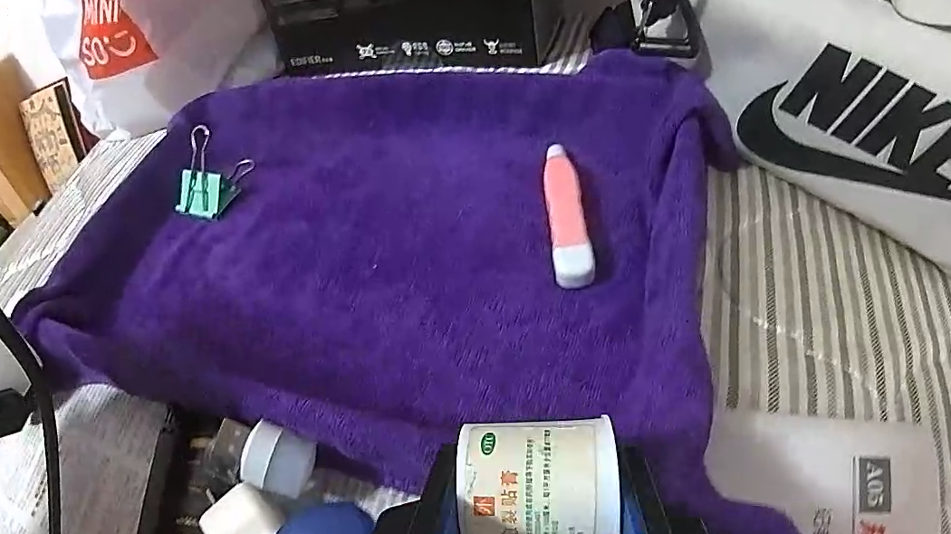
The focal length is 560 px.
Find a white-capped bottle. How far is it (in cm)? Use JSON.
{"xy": [276, 457], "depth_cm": 16.3}
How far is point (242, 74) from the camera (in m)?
0.375
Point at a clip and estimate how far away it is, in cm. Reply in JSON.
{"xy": [204, 190], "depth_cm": 27.9}
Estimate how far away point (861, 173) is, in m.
0.213
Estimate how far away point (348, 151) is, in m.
0.304
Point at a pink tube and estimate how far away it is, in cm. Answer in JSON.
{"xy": [571, 217], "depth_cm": 23.7}
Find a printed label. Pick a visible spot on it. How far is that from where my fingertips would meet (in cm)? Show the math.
Where the fingertips would meet: at (545, 474), depth ≈ 12.9 cm
Printed label: at (543, 489), depth ≈ 9.9 cm
Ahead = object depth - fingertip depth = 9.9 - 12.9 = -3.0 cm
Right of the fingertips ≈ -0.1 cm
Down from the fingertips ≈ -0.6 cm
Total distance = sqrt(ahead^2 + right^2 + down^2) = sqrt((-3.0)^2 + (-0.1)^2 + (-0.6)^2) = 3.1 cm
